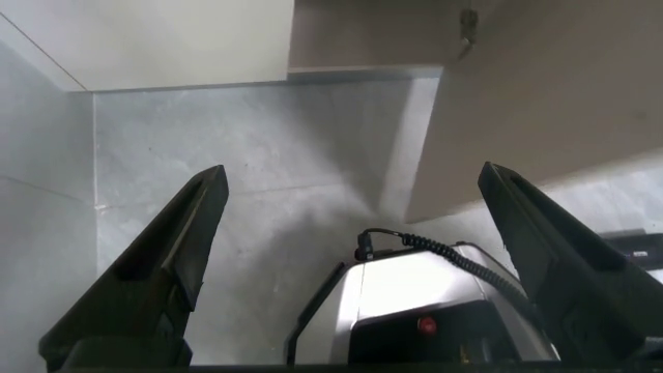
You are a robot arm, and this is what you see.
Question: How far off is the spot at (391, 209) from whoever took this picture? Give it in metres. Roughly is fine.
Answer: 0.85 m

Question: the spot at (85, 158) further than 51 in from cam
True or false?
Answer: false

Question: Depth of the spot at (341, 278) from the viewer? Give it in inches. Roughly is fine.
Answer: 22 in

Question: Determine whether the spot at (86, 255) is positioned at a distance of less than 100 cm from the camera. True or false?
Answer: true

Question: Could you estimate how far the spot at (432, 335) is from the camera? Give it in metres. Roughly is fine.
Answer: 0.56 m

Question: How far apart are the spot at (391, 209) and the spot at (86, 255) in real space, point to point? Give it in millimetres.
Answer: 669 mm

